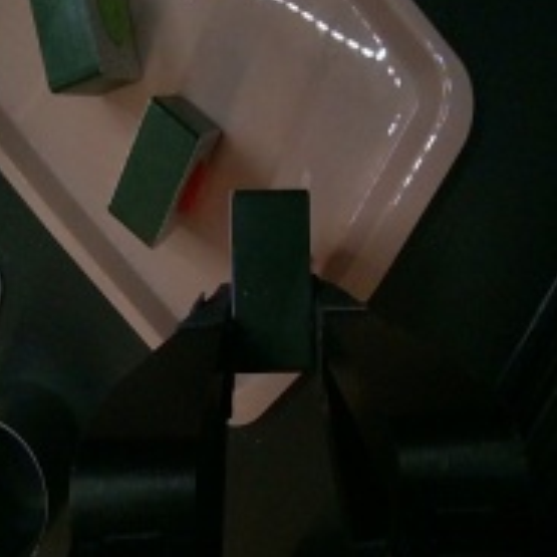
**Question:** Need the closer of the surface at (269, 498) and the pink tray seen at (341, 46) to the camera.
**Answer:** the pink tray seen at (341, 46)

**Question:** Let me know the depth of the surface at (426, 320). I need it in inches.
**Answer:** 7.8 in

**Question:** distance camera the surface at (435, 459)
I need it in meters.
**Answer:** 0.074 m

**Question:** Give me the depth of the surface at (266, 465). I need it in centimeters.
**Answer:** 21.7 cm

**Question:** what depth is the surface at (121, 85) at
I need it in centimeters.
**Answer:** 18.8 cm

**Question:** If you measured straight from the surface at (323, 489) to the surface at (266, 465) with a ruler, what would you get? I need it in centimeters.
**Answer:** 2.7 cm

